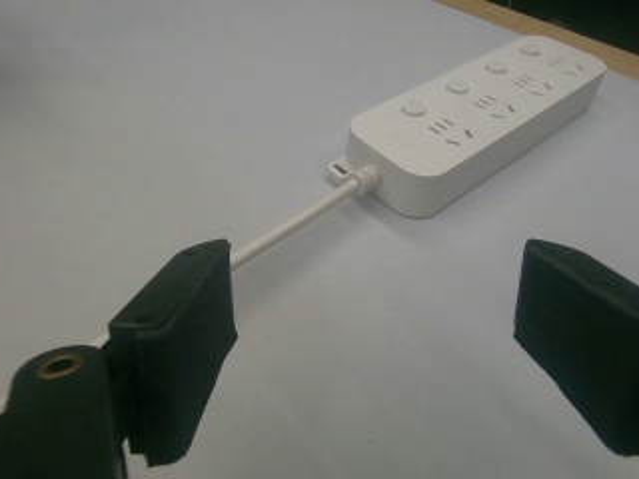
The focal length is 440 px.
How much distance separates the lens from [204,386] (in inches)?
3.20

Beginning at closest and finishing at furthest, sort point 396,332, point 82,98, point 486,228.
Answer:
point 396,332 < point 486,228 < point 82,98

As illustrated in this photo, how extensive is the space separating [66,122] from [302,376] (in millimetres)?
244

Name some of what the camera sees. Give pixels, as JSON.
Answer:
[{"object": "cable", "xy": [298, 220]}]

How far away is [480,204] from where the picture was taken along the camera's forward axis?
9.99 inches

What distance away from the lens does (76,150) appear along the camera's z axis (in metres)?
0.278

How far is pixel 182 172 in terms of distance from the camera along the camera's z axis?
267 millimetres

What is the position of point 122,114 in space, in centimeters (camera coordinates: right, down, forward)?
(-13.8, -8.8, 30.6)

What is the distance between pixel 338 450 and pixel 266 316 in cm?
6.6

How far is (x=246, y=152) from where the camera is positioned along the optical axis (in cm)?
28.0

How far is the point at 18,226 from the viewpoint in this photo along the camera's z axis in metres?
0.235

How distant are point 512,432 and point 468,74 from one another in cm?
22.4

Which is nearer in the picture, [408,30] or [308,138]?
[308,138]

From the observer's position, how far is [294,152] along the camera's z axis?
0.281 meters

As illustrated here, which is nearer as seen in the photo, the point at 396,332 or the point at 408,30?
the point at 396,332

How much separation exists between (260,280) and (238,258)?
21mm

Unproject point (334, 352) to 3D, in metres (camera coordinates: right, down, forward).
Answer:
(0.007, 0.050, 0.191)

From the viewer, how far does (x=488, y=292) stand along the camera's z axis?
0.703 ft
